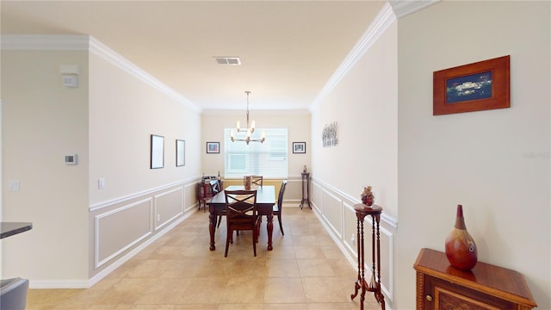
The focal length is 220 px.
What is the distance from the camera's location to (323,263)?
2922 millimetres

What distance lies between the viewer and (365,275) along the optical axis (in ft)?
7.10

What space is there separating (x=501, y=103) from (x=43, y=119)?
4017 mm

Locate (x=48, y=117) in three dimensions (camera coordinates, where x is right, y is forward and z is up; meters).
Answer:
(-2.46, 2.39, 0.41)

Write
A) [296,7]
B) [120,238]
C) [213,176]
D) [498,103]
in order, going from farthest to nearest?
[213,176]
[120,238]
[296,7]
[498,103]

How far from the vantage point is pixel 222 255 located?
10.4 ft

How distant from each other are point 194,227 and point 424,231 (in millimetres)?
3935

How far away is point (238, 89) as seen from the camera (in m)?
4.17

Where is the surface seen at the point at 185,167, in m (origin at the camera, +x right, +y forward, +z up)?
(-2.08, 5.11, -0.29)

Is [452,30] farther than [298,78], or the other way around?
[298,78]

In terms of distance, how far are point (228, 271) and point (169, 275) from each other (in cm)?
70

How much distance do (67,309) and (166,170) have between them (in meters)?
2.43

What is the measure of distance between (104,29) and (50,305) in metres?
2.74

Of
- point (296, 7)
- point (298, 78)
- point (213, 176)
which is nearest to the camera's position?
point (296, 7)

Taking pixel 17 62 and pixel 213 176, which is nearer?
pixel 17 62

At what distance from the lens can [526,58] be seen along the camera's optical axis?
4.17 feet

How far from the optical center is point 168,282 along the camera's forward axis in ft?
8.22

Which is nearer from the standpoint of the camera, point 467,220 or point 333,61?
point 467,220

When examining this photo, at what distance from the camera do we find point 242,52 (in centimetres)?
267

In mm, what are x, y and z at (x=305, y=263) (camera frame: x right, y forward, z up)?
(394, 2934, -1434)

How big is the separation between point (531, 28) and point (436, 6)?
0.58 meters

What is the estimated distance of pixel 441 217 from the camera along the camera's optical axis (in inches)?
63.1

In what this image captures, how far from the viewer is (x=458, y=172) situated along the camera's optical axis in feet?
5.02
